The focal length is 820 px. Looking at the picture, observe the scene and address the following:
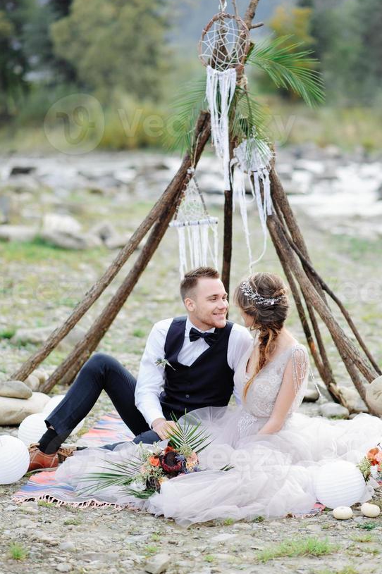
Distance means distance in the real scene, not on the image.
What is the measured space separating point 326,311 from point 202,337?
1.13 m

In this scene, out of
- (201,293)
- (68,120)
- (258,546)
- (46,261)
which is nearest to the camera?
(258,546)

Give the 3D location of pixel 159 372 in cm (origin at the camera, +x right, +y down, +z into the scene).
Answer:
(-18, 49, 464)

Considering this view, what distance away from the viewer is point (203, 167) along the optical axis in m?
23.9

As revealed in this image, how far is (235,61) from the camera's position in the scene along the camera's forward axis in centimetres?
527

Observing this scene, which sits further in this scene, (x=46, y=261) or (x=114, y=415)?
(x=46, y=261)

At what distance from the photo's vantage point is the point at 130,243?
5644mm

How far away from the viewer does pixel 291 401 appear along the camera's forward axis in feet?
14.4

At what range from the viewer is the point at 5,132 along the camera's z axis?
3836 cm

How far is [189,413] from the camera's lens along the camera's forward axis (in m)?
4.56

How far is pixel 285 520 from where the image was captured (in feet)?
12.9

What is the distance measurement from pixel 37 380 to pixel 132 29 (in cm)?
3418

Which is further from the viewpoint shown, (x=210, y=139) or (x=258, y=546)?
(x=210, y=139)

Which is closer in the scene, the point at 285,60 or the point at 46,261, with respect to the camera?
the point at 285,60

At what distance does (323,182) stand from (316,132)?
10.0 metres

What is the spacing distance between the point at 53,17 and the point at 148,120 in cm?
1151

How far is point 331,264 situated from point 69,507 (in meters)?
7.71

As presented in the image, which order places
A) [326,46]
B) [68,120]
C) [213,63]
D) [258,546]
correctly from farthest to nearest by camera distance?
[326,46]
[68,120]
[213,63]
[258,546]

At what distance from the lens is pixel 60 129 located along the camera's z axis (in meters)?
34.6

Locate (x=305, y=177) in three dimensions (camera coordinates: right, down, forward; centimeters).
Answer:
(311, -296, 2216)

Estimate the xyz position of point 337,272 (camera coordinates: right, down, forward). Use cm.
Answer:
(193, -20, 1077)

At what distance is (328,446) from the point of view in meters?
4.42

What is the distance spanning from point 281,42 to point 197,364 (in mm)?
2247
